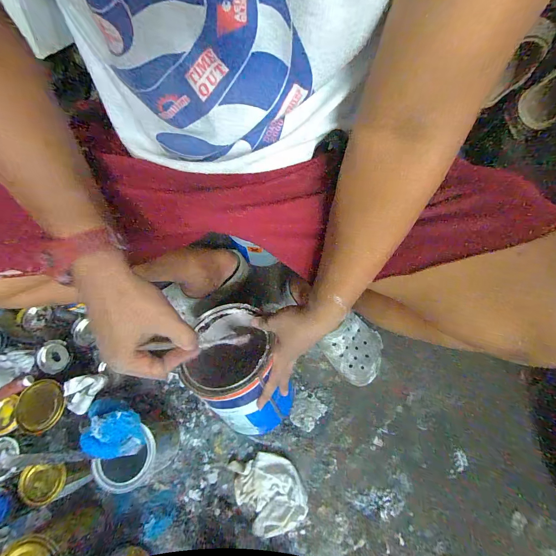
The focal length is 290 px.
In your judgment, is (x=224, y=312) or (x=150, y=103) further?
(x=224, y=312)

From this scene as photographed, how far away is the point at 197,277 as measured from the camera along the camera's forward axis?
1.983 feet

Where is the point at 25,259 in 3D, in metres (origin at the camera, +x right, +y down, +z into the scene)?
(-0.297, -0.022, 0.338)

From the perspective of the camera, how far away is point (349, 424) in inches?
24.54

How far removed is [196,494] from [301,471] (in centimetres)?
21.6

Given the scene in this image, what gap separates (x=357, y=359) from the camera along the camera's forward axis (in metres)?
0.618

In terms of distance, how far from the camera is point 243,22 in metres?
0.192

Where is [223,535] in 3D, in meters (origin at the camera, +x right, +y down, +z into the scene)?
(-0.105, 0.499, 0.556)

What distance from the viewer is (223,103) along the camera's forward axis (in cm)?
23.9

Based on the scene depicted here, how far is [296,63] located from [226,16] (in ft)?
0.178

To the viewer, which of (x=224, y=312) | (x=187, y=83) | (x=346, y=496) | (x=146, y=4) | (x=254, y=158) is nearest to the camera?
(x=146, y=4)

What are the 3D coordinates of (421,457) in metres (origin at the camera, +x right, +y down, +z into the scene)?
(0.300, 0.375, 0.600)

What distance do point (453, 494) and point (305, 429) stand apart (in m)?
0.313

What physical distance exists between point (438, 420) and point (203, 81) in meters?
0.725

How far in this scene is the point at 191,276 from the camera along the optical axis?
59.6cm

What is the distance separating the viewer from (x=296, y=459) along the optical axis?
599mm

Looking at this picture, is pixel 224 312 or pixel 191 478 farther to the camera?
pixel 191 478

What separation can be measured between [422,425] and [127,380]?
634mm

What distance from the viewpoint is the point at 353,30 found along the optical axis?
0.647ft

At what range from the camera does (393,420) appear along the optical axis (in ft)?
2.051

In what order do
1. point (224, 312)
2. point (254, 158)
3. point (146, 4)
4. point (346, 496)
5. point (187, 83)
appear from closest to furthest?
point (146, 4) < point (187, 83) < point (254, 158) < point (224, 312) < point (346, 496)

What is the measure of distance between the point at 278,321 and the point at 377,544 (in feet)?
1.686

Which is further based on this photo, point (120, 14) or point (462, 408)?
point (462, 408)
